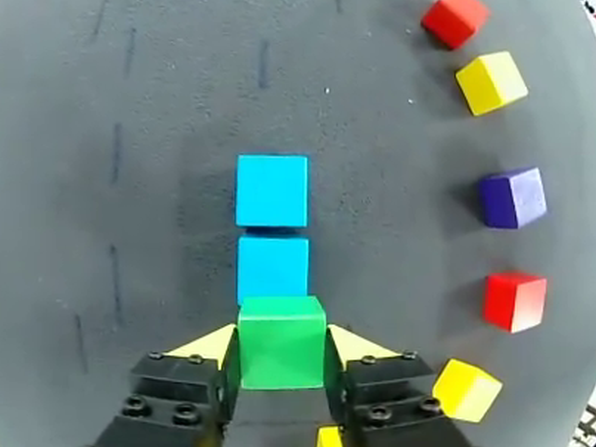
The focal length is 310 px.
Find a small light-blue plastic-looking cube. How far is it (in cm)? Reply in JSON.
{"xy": [272, 182], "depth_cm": 13.0}
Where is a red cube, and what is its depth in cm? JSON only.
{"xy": [459, 14], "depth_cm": 13.5}
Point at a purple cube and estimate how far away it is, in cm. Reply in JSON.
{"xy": [514, 198], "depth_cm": 13.4}
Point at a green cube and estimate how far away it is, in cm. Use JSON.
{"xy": [282, 331], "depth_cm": 9.8}
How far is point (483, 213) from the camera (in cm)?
16.4
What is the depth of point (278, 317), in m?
0.099
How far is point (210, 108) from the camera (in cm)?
16.0
